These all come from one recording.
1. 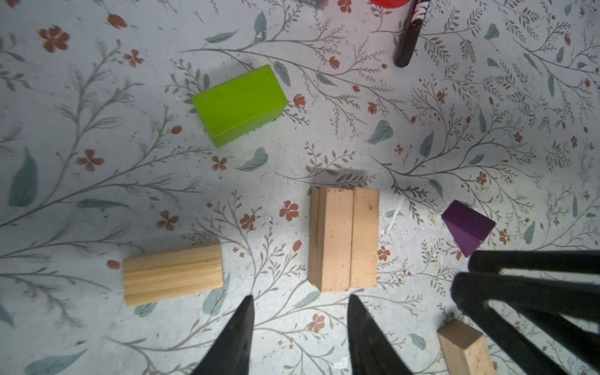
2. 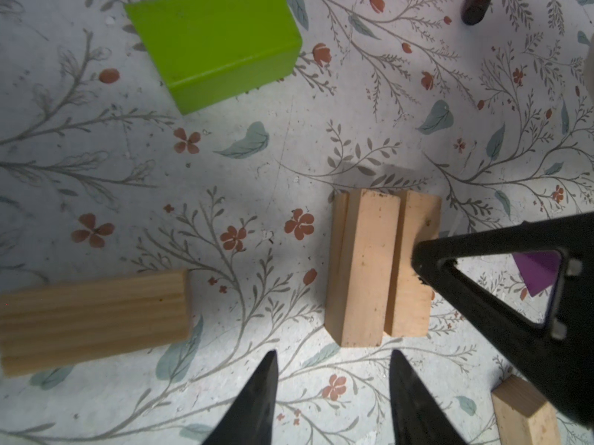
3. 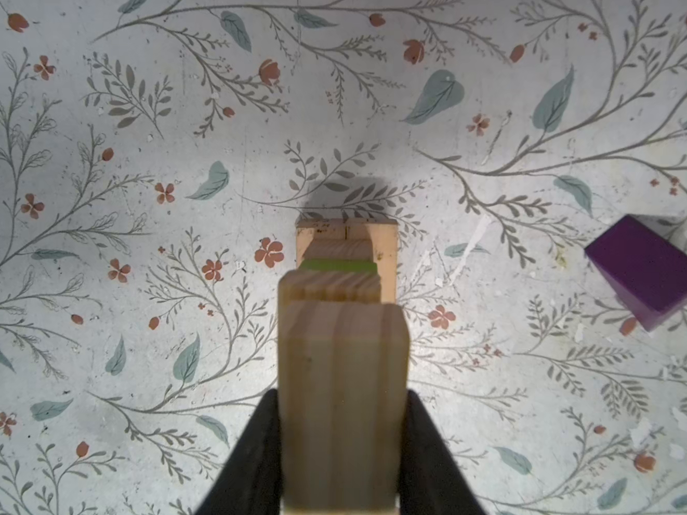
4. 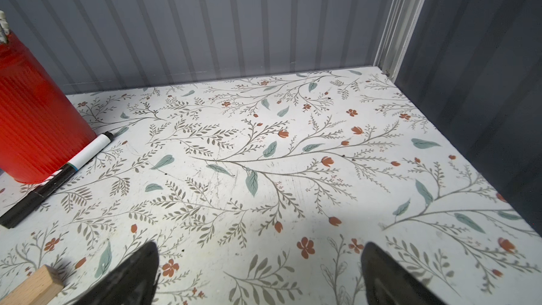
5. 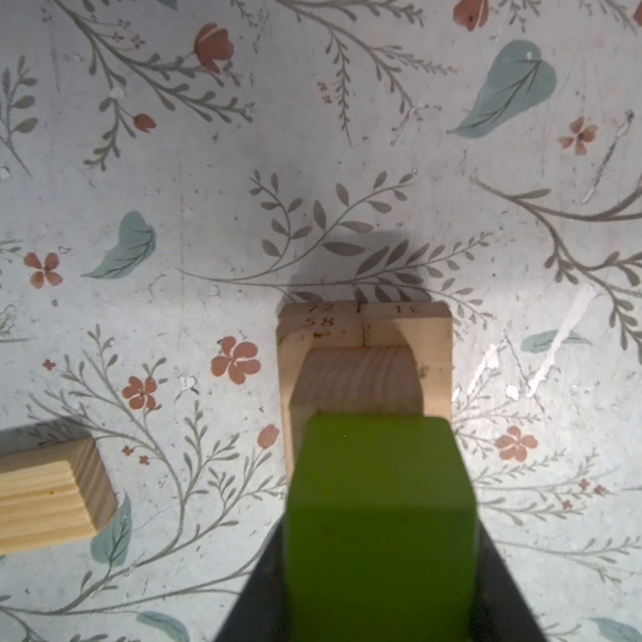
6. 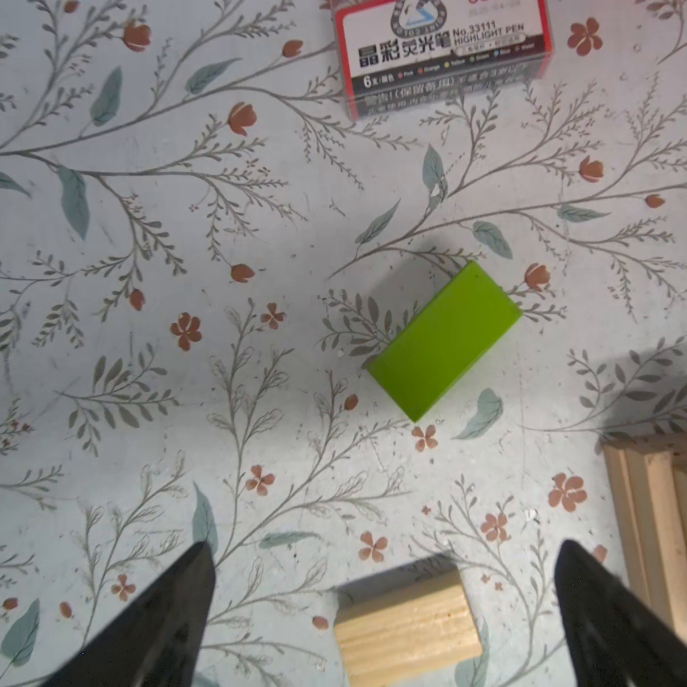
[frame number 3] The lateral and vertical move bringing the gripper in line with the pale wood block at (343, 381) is 0.1 centimetres to the right and 2.4 centimetres up.
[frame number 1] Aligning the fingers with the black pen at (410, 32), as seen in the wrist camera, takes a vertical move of 12.4 centimetres up.
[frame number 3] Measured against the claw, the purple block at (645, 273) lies right.
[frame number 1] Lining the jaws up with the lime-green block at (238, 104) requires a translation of 4.2 centimetres to the left and 7.0 centimetres up.
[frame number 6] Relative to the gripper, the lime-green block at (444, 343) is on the right.
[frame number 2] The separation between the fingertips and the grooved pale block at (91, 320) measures 9.7 centimetres.
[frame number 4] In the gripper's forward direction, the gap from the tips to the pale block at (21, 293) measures 4.0 centimetres.
